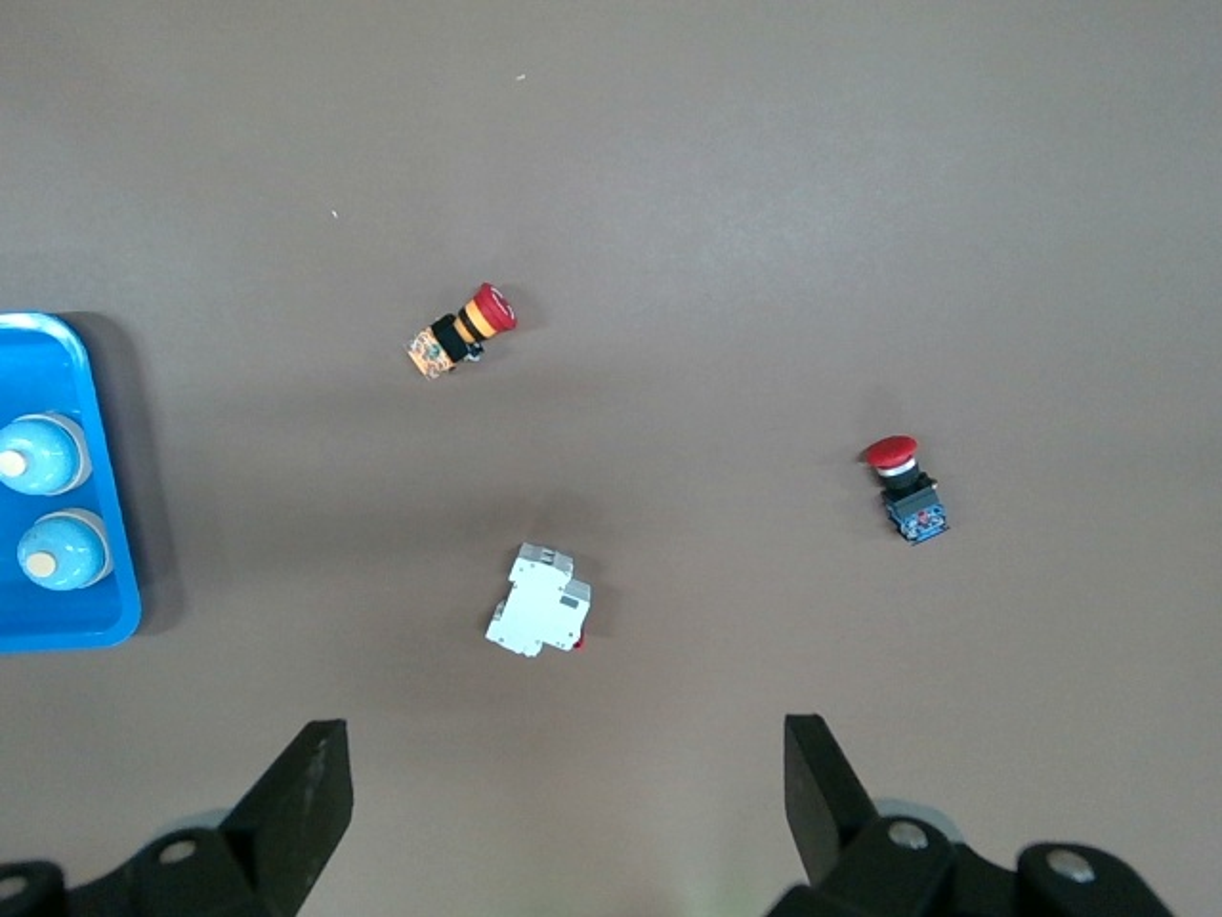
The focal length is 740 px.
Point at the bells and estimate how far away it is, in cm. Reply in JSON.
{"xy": [41, 459], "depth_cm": 54.4}
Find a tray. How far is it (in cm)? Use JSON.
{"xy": [79, 623], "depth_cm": 59.7}
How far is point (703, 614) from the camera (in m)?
0.608
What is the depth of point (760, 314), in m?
0.554
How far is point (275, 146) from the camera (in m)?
0.531
